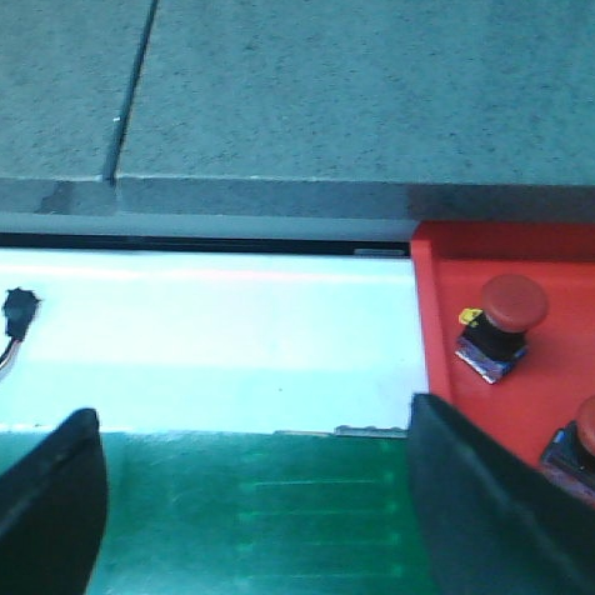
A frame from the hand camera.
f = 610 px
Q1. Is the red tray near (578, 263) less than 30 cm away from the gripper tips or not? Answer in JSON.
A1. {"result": false}

